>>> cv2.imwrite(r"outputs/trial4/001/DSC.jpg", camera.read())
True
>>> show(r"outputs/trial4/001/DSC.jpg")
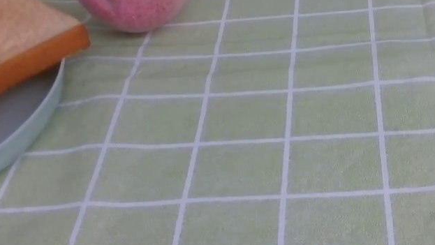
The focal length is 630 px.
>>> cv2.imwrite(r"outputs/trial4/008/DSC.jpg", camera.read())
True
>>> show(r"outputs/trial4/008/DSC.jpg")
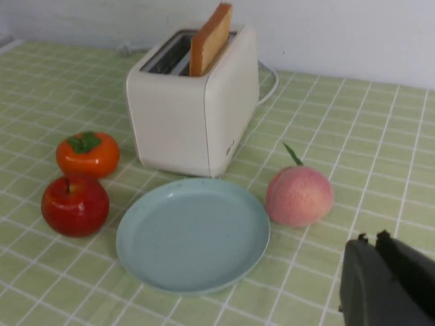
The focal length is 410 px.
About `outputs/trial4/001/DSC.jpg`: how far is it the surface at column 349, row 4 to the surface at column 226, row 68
Just about 9.5 centimeters.
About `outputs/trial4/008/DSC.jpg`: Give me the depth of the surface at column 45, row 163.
It's roughly 68.8 centimeters from the lens.
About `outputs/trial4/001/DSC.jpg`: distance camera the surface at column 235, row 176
Around 31.2 centimeters.
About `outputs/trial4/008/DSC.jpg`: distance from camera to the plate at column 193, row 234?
The plate at column 193, row 234 sits about 52.0 centimeters away.
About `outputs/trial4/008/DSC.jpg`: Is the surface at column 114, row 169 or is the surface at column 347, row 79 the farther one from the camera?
I'd go with the surface at column 347, row 79.
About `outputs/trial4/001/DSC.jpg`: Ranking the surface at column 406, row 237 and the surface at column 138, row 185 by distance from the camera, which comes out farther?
The surface at column 138, row 185 sits farther back.
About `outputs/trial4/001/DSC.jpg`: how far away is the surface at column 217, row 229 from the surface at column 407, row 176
Best guess: 9.2 centimeters.
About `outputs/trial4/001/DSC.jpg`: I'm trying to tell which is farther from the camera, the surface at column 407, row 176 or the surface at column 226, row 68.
The farther one is the surface at column 226, row 68.
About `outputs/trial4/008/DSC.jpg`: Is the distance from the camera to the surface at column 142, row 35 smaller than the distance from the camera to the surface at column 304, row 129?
No
